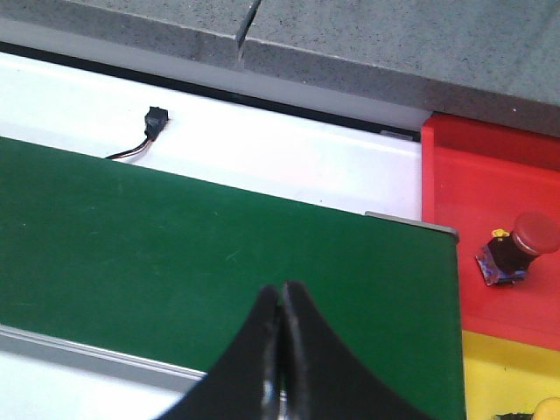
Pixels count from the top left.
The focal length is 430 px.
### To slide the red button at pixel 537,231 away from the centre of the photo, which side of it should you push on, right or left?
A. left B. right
A

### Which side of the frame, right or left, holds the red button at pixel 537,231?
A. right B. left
A

